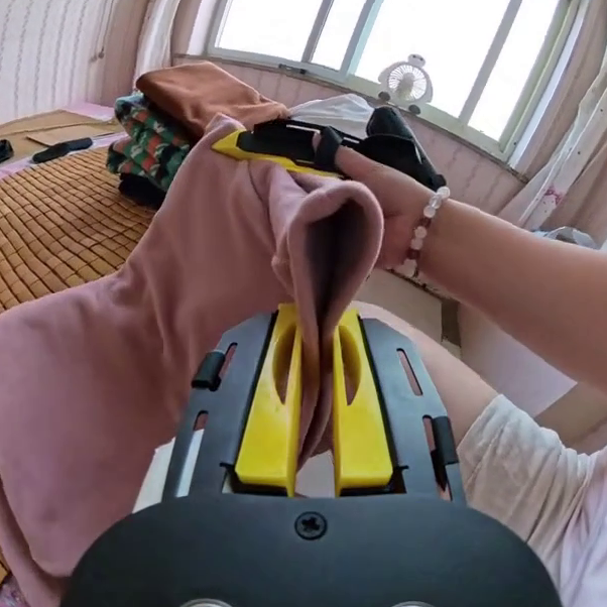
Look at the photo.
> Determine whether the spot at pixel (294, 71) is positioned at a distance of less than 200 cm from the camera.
yep
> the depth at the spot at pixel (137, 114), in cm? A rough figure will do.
I'd estimate 41 cm.
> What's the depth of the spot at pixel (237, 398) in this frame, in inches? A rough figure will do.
About 3 in from the camera.
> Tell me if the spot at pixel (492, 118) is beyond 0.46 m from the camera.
yep
